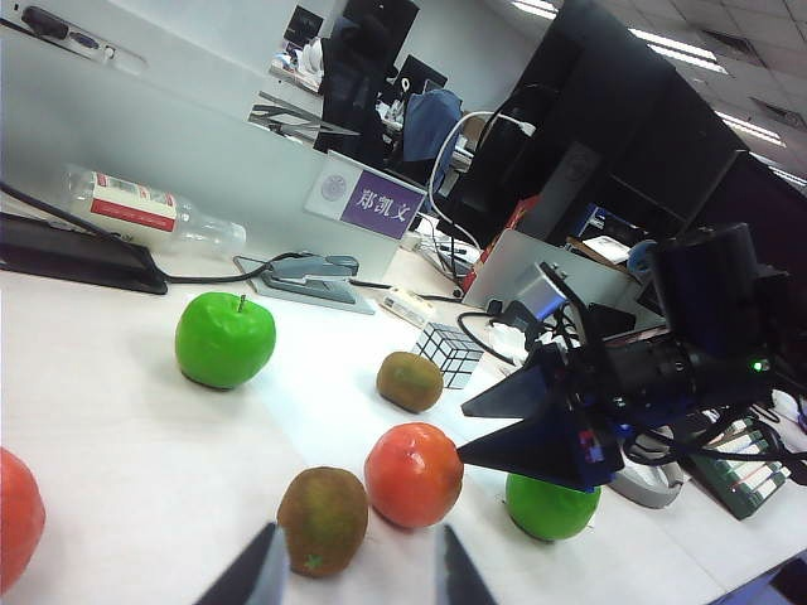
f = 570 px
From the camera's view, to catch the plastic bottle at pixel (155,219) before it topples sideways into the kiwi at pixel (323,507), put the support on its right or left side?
right
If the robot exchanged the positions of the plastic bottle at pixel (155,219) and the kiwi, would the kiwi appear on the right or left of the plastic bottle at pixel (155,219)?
left
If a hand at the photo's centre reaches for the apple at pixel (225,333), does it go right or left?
left
